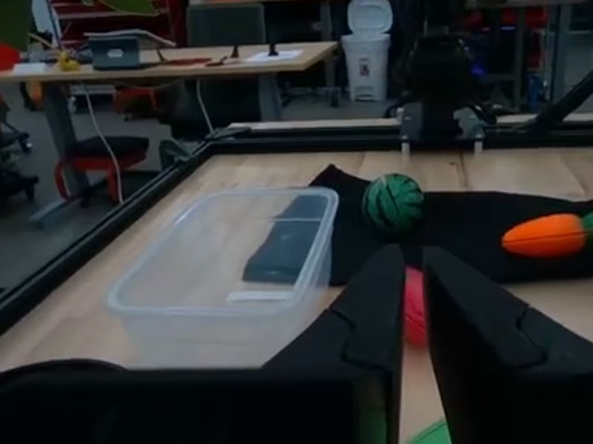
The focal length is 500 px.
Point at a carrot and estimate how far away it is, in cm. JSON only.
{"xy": [555, 235], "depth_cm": 44.8}
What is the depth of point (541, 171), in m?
0.669
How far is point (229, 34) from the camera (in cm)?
294.9
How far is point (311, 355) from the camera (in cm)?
6.1
